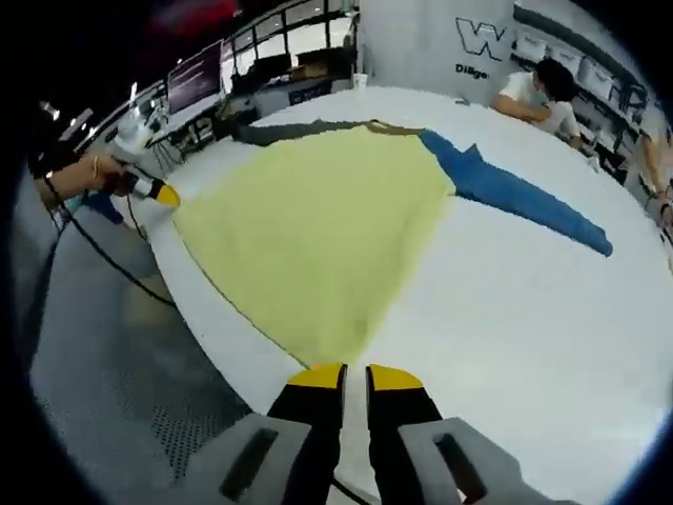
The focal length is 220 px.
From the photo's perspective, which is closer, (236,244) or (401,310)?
(401,310)

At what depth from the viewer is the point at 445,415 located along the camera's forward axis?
112 millimetres

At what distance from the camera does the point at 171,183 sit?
16.18 inches

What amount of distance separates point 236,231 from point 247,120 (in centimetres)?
266.3

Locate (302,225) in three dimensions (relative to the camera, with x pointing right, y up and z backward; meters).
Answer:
(-0.050, 0.040, -0.235)

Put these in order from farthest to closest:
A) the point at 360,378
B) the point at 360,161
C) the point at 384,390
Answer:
the point at 360,161 > the point at 360,378 > the point at 384,390

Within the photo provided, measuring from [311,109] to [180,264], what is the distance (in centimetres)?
62.8

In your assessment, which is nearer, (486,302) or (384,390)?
(384,390)

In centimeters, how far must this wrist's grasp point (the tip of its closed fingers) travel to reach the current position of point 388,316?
4.4

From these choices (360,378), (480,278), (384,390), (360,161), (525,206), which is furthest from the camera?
(360,161)

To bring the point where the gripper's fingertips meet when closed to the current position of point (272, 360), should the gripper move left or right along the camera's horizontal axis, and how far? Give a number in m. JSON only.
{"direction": "left", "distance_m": 0.069}

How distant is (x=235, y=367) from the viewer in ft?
0.484

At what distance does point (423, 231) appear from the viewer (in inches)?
8.29

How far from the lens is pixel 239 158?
0.398m

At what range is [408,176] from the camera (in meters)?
0.276

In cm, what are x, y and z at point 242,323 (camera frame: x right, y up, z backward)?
(-9.2, -5.3, -17.2)

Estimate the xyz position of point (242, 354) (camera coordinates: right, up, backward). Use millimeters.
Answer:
(-86, -74, -155)

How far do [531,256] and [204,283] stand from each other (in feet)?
1.172

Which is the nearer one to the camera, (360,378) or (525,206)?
(360,378)

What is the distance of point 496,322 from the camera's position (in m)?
0.147

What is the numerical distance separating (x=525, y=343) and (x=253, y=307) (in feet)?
0.770

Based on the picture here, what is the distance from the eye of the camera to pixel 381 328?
0.520 ft

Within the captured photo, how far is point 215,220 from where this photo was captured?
26.8 cm

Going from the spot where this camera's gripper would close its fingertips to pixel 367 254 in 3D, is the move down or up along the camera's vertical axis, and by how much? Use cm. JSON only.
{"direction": "up", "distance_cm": 6.3}

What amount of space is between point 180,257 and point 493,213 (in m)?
0.407

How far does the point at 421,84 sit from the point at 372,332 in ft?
9.323

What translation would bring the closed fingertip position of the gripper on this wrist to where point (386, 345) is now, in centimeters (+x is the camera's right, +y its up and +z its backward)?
(1.6, -0.4, -2.3)
